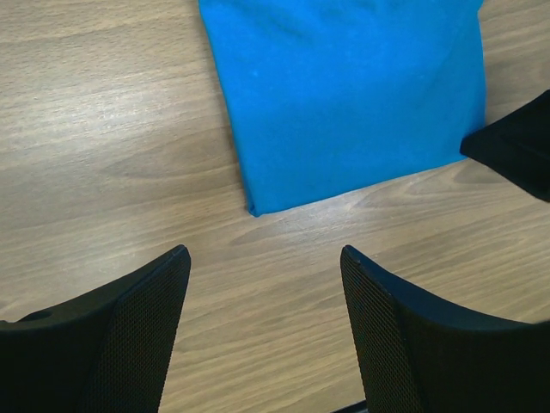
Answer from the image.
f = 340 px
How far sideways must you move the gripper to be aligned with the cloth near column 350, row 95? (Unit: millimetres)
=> 56mm to the right.
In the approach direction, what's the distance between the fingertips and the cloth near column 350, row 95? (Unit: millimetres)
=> 125mm.
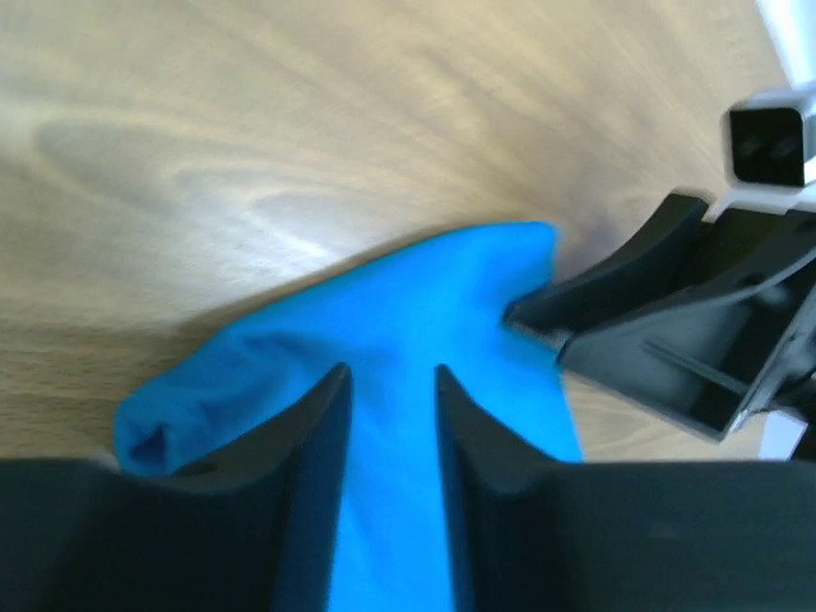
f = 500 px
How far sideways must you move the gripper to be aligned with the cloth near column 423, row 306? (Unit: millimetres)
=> 11mm to the right.
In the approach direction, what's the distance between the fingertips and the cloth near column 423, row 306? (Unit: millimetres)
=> 48mm.
